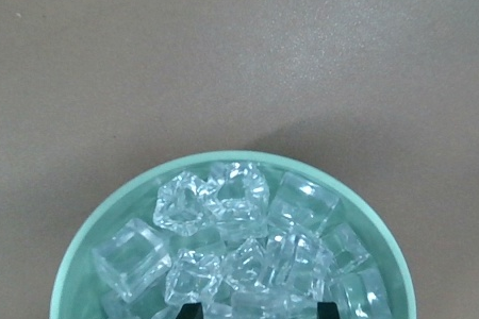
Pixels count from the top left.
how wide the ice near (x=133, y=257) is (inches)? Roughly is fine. 1in wide.
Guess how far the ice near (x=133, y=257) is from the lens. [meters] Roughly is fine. 0.17m or so.
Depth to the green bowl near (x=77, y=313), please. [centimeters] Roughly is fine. About 16cm.
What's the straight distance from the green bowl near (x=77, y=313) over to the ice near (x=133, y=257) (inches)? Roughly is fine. Straight line: 1in.
